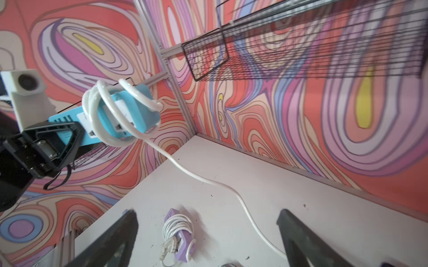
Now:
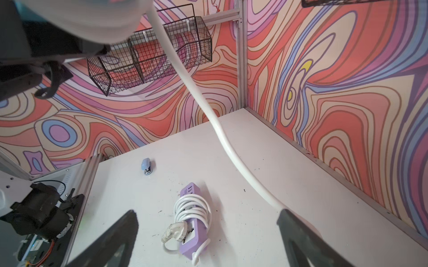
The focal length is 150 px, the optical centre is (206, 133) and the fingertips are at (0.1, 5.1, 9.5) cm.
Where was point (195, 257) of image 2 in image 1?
[187, 255]
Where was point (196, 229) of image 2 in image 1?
[183, 237]
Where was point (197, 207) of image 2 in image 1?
[180, 222]
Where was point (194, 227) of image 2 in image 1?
[181, 237]
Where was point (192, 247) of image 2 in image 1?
[184, 250]
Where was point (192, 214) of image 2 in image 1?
[177, 228]
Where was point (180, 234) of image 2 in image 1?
[172, 245]
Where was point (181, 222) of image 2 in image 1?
[171, 237]
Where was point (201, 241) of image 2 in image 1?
[189, 242]
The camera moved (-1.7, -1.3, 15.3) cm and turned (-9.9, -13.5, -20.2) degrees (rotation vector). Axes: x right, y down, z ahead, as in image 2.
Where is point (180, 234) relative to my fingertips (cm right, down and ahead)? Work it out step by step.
Match in image 1: (172, 245)
Lens distortion: small
Corrected for the turn = (172, 245) rotated by (9.9, 13.5, 20.2) degrees = (182, 195)
Parallax in y = 195 − 234 = -39 px
Pixels from centre = 195 − 133 = 62 px
Depth = (focal length × move down − pixels from centre × move ahead) / parallax = (150 × (-1.3) − 62 × 15.3) / (-39) = (-195 − 948.6) / (-39) = -1143.6 / (-39) = 29.3 cm
Right of the camera ≈ -5.0 cm
Down from the camera ≈ 18.5 cm
From the fingertips = (right, down, depth) − fingertips = (-5.0, 18.5, 29.3) − (0.1, 5.1, 9.5) = (-5.1, 13.4, 19.8) cm
Is that point where the fingertips would close? no
